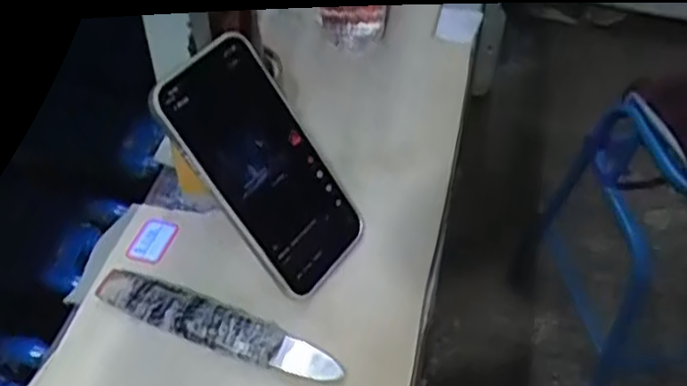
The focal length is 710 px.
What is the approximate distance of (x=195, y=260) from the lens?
490 mm

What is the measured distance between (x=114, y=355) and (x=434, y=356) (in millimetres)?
864

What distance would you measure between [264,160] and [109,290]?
12.9cm

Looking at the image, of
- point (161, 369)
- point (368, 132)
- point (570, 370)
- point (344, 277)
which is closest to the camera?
point (161, 369)

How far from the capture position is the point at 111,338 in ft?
1.435

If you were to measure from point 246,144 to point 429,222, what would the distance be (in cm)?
14.6

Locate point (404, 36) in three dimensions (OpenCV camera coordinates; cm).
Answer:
(5.7, -14.8, 66.8)

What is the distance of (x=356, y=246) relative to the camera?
489 mm

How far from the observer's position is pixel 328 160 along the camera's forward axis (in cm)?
56.4

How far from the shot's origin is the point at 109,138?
2.125 feet

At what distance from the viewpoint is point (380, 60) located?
642mm

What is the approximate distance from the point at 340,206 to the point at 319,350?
101mm

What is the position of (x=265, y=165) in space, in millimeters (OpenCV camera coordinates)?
(-49, -17, 449)

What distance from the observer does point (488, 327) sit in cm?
122.3

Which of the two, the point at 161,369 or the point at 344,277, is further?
the point at 344,277

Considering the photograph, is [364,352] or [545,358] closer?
[364,352]

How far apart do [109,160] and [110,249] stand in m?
0.175

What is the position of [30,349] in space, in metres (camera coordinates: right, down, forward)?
(-0.225, 0.113, 0.512)

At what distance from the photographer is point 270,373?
0.418 meters

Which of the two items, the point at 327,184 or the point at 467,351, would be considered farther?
the point at 467,351

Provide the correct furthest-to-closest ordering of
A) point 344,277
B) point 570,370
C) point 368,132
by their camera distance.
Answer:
point 570,370
point 368,132
point 344,277

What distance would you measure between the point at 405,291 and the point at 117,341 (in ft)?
0.601

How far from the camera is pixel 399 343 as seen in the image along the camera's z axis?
0.428 metres
